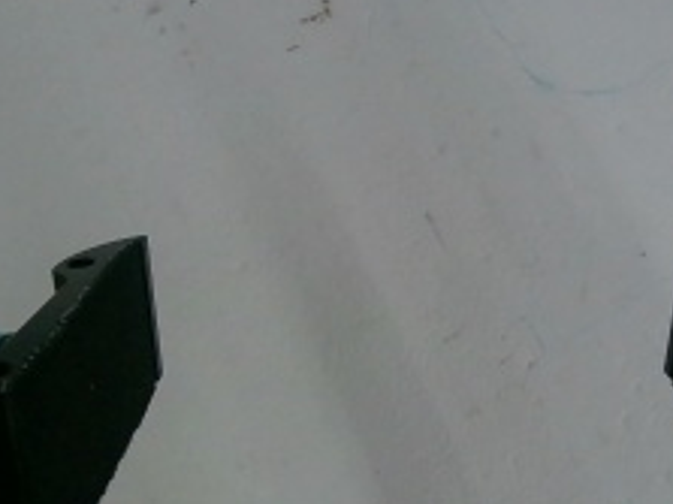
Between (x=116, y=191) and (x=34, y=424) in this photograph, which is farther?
(x=116, y=191)

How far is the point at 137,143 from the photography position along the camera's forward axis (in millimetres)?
246

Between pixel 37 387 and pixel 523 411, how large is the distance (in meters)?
0.197

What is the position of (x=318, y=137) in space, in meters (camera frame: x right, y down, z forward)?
(-0.007, -0.044, 0.248)

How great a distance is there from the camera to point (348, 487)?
0.749ft

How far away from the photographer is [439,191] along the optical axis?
246 mm

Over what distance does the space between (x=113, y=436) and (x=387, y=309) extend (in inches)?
6.29

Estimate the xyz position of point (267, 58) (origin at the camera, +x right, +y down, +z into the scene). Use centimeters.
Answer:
(-2.7, -7.5, 25.3)

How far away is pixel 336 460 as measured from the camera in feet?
0.753

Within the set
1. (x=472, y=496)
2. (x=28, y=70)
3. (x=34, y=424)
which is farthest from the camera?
(x=28, y=70)

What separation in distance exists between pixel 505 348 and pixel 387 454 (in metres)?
0.056

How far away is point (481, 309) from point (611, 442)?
6.5 cm

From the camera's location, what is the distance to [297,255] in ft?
0.790

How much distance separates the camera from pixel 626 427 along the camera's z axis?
234 mm

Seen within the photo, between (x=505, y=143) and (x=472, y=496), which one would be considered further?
(x=505, y=143)

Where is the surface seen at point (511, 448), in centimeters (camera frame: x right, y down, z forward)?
(6.2, 6.9, 23.2)

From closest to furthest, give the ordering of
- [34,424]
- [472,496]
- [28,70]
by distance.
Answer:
[34,424], [472,496], [28,70]

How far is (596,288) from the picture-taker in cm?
24.2

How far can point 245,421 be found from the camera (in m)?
0.231

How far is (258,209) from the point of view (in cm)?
24.3

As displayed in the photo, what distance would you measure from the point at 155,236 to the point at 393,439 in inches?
4.42

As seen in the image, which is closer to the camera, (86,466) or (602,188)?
(86,466)
